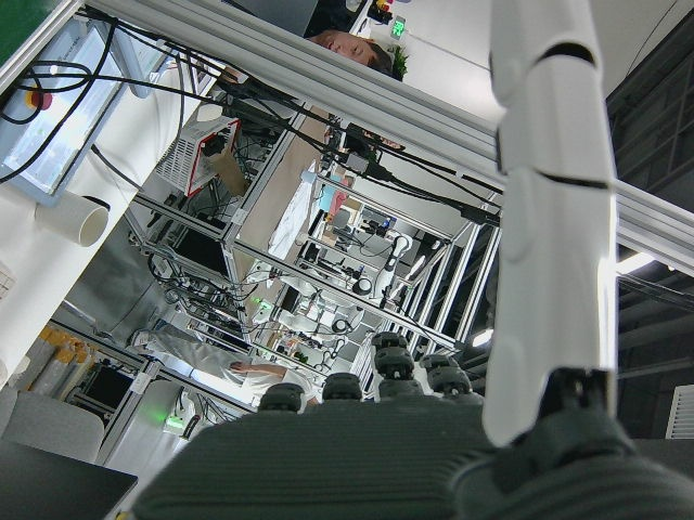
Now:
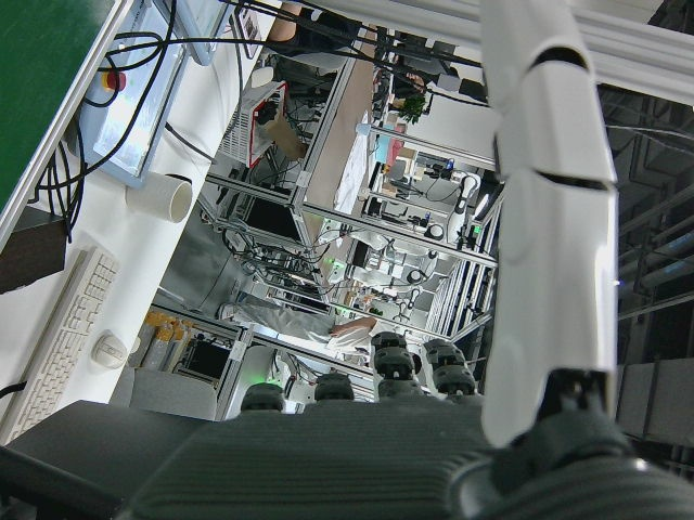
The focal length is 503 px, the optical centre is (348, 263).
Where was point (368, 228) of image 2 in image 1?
[297, 274]
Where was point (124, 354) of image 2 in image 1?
[3, 375]
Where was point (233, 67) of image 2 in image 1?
[176, 101]
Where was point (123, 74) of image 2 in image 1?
[48, 95]
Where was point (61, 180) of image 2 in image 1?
out of view
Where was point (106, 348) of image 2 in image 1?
out of view
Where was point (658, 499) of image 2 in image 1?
on the gripper
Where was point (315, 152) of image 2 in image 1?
[255, 192]
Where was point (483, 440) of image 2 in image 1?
on the gripper
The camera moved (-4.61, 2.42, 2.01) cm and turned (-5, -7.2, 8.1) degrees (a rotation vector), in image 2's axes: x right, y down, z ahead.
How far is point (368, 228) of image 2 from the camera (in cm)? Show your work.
Match in image 1: (297, 274)
Lens distortion: small
Corrected for the turn = (297, 274) rotated by (5, 7.2, -8.1) degrees = (359, 233)
Disparity in x = 359 - 368 = -9 px, too small to triangulate
Depth by eye ≈ 233.7 cm
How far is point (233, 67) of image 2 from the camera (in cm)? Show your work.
Match in image 1: (176, 101)
Lens distortion: small
Corrected for the turn = (176, 101) rotated by (5, 7.2, -8.1) degrees = (216, 80)
Disparity in x = 216 - 233 = -17 px
Pixels from centre = 216 - 348 = -132 px
Depth = (focal length * move right - pixels from centre * move ahead) / disparity = (503 * (-4.61) - (-132) * 2.01) / (-17) = (-2318.83 - (-265.32)) / (-17) = -2053.51 / (-17) = 120.8 cm
